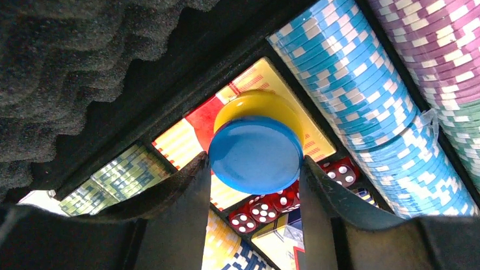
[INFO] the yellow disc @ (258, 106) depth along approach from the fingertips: 1.4 cm.
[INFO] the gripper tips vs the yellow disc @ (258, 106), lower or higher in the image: Lower.
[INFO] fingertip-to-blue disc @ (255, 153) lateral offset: 0.1 cm to the left.
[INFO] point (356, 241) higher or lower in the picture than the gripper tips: Lower.
